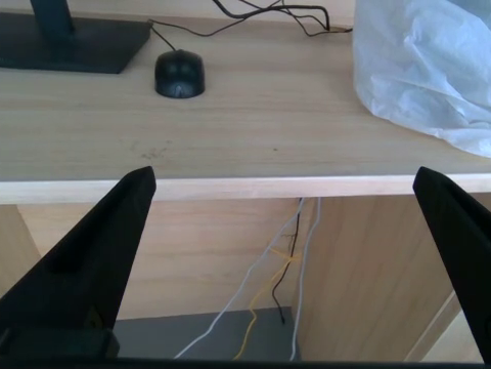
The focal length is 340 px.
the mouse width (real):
48 millimeters
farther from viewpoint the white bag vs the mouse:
the mouse
